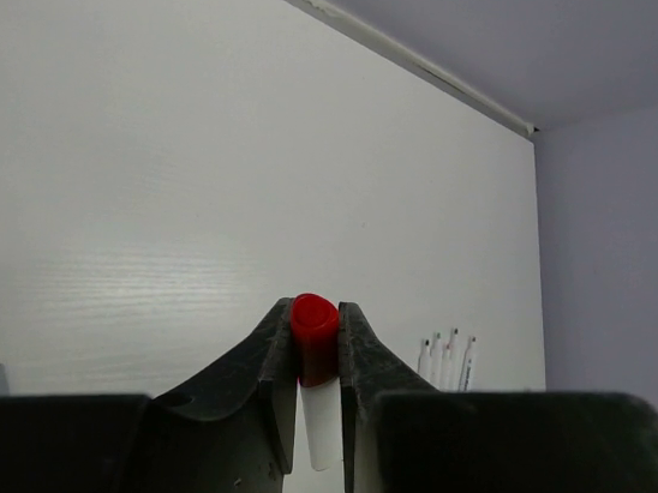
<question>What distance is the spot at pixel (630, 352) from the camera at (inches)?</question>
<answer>28.2 in</answer>
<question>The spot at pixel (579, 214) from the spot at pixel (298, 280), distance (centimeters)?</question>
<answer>59.7 cm</answer>
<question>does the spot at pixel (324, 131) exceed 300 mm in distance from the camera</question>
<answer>yep</answer>
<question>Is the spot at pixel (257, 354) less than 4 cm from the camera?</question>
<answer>nope</answer>
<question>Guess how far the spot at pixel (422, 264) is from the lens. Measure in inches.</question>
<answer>21.1 in</answer>
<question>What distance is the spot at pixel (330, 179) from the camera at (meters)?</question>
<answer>0.443 m</answer>
